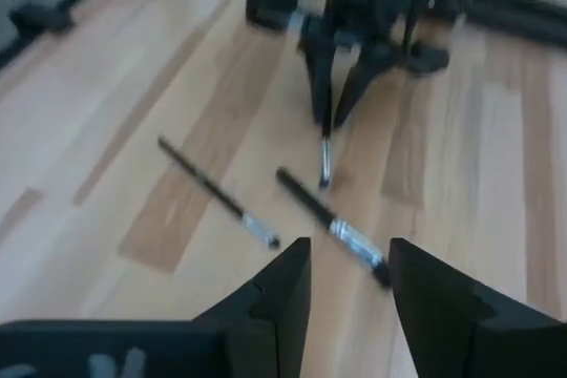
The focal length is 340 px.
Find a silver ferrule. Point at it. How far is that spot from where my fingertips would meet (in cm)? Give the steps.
Where the fingertips would meet: at (351, 248), depth: about 10.9 cm
Silver ferrule: at (343, 231), depth: about 26.9 cm
Ahead = object depth - fingertip depth = 26.9 - 10.9 = 16.0 cm
Right of the fingertips: about 1.0 cm
Down from the fingertips: about 1.4 cm
Distance = sqrt(ahead^2 + right^2 + down^2) = sqrt(16.0^2 + 1.0^2 + 1.4^2) = 16.1 cm
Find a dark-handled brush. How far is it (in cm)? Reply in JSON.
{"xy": [252, 225], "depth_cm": 26.9}
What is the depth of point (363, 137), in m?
0.324
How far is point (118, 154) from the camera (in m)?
0.286
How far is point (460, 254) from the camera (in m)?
0.277
